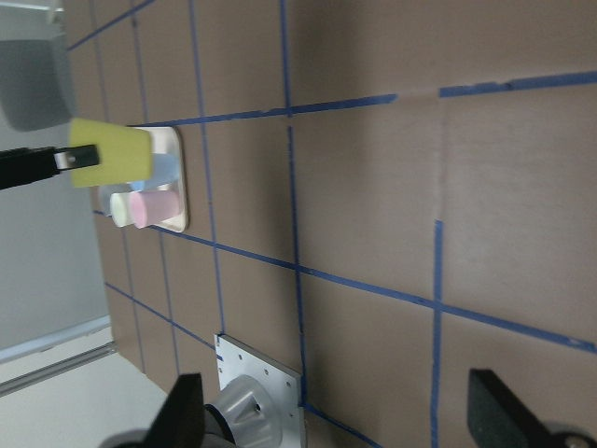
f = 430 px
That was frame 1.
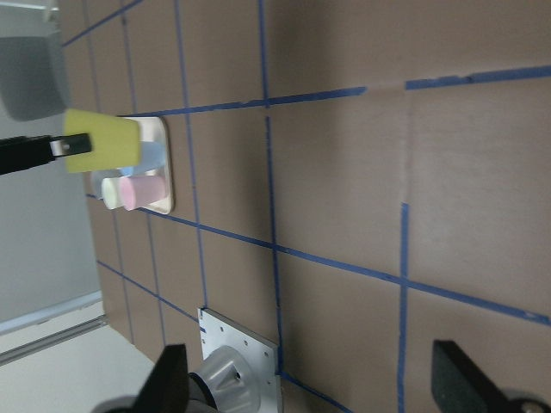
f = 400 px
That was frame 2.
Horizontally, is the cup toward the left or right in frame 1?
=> left
